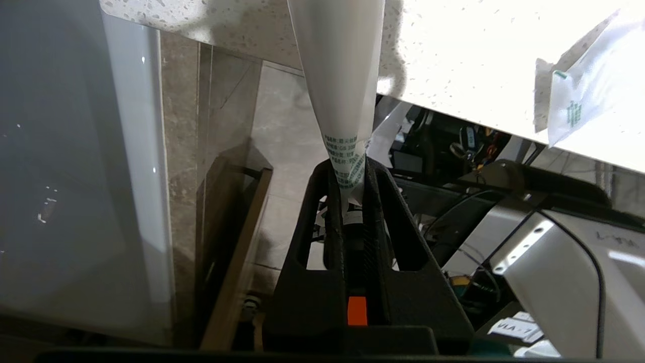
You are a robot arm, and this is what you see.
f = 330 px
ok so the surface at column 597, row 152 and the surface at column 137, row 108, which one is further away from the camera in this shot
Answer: the surface at column 137, row 108
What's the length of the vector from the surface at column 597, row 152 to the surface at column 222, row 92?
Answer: 63.9 cm
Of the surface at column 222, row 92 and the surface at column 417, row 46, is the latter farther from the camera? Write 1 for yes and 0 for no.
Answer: 0
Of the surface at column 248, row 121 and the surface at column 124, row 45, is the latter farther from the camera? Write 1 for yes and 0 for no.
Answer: 0
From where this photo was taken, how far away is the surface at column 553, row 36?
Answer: 22.6 cm
